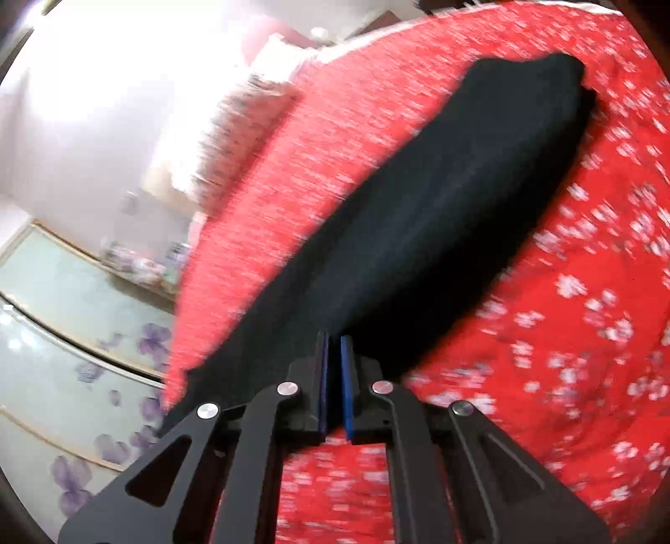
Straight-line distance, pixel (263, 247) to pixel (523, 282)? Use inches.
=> 16.0 in
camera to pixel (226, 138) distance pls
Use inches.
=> 35.2 in
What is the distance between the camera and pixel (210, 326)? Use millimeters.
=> 530 mm
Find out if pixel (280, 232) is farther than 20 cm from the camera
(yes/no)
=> yes
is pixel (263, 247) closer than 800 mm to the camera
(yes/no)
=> yes
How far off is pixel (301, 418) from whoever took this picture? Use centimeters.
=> 7.2 cm
